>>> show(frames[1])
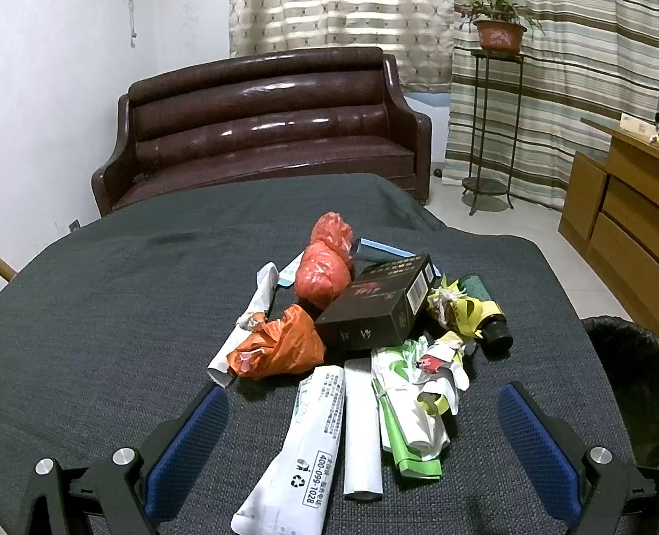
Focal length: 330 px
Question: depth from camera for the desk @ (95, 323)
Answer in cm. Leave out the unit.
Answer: 25.7

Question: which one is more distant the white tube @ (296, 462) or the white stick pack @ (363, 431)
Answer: white stick pack

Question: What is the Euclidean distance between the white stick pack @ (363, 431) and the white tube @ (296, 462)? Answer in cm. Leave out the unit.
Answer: 3.9

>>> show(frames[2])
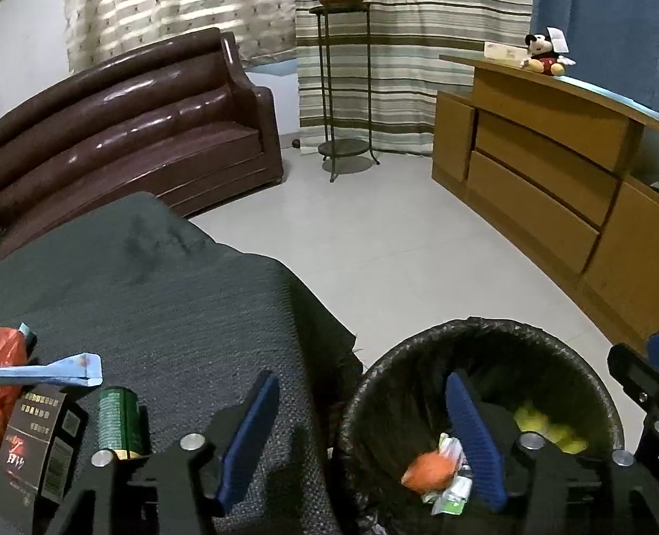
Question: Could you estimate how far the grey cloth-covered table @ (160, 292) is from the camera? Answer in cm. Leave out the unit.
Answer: 21.0

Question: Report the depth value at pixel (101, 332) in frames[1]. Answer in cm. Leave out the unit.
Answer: 24.6

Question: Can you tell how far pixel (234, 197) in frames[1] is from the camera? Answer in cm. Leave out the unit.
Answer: 51.8

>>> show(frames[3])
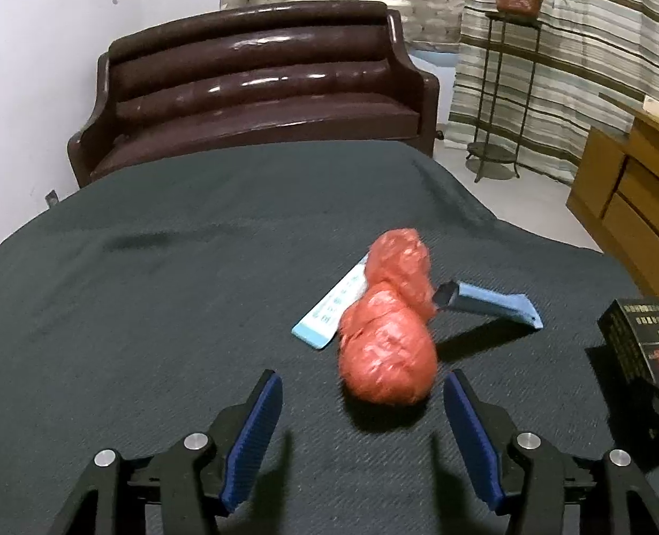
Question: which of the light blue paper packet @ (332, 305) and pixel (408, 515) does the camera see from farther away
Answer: light blue paper packet @ (332, 305)

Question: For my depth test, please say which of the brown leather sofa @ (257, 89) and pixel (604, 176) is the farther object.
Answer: brown leather sofa @ (257, 89)

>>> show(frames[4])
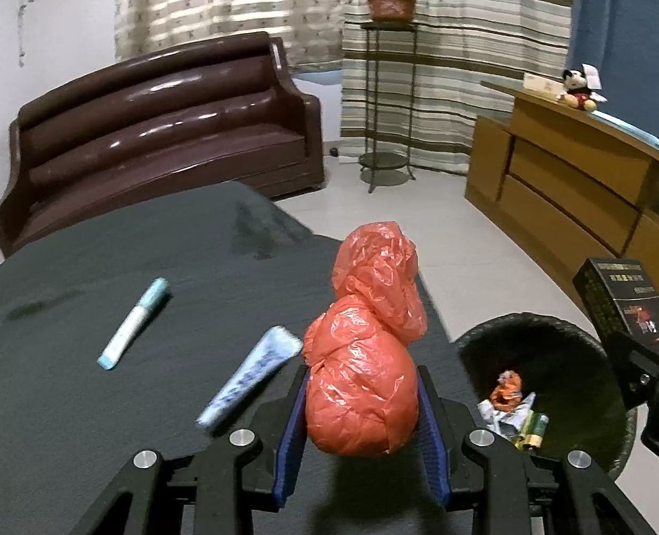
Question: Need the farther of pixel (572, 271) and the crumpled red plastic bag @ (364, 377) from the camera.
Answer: pixel (572, 271)

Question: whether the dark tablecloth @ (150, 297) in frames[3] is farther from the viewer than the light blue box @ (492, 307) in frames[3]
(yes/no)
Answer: yes

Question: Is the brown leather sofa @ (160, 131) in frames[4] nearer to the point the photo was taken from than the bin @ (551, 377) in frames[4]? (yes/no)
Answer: no

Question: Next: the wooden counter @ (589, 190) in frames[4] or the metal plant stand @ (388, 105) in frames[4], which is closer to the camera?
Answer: wooden counter

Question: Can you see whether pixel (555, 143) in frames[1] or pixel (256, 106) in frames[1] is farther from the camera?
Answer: pixel (256, 106) in frames[1]

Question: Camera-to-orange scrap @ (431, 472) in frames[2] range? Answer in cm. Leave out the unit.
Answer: 25.9

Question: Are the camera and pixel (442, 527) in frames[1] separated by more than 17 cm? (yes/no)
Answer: no

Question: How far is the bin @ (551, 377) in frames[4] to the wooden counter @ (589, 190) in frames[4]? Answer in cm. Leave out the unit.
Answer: 84.2

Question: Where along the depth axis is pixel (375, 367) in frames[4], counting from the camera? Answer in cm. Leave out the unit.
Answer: 9.6

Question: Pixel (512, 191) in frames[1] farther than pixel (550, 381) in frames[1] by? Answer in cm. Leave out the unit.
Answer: 166.6

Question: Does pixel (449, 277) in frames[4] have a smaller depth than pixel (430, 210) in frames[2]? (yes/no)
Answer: yes

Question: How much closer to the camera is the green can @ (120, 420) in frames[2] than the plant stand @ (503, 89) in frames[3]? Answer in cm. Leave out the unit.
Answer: 140.3

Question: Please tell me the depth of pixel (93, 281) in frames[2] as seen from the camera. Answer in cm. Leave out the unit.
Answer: 27.7

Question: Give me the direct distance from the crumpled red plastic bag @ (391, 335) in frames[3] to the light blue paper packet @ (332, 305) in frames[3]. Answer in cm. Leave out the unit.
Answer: 6.1

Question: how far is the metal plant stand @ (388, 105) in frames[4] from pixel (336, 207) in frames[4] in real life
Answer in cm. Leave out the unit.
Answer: 77.1

